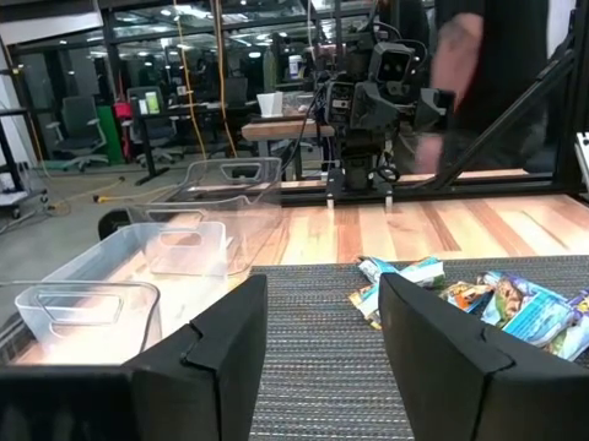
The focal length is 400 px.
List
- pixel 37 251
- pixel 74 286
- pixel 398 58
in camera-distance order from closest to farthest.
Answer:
pixel 74 286
pixel 398 58
pixel 37 251

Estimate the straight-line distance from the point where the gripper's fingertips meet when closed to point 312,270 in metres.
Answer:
0.405

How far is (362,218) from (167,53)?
13.255 feet

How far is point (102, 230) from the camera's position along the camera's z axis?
68.3 centimetres

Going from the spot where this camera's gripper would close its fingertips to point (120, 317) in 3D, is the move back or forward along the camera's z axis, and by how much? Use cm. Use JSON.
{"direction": "forward", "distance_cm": 18.3}

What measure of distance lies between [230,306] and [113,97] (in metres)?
4.707

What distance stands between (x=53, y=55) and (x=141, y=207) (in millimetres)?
4655

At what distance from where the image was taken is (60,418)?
0.035 metres

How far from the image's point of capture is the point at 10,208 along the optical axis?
3.275m

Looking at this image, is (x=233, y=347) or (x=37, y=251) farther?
(x=37, y=251)

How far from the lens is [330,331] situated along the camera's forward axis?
1.285 feet

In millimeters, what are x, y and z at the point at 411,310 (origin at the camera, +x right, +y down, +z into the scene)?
(24, 19, 83)

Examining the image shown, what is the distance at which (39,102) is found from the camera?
13.931 feet

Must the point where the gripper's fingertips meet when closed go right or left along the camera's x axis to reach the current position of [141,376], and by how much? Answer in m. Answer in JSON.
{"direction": "left", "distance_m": 0.023}

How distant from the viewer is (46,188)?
3.849 meters

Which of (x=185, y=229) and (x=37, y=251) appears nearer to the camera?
(x=185, y=229)

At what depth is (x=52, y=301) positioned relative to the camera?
32.2 centimetres

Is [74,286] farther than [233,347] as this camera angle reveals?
Yes

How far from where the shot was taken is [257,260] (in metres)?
0.552

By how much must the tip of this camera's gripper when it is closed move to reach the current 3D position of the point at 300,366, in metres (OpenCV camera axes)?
(-0.004, 0.109, 0.239)

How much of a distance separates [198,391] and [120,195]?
12.640 feet

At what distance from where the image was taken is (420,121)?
55.5 cm

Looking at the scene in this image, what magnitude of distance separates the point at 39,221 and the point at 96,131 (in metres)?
1.470

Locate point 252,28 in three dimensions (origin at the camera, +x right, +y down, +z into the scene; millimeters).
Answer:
(-392, -1779, 3683)

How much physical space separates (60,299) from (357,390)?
25.2 centimetres

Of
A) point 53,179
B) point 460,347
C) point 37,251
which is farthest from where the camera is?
point 53,179

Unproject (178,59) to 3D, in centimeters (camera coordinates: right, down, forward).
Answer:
(-118.5, -164.9, 405.1)
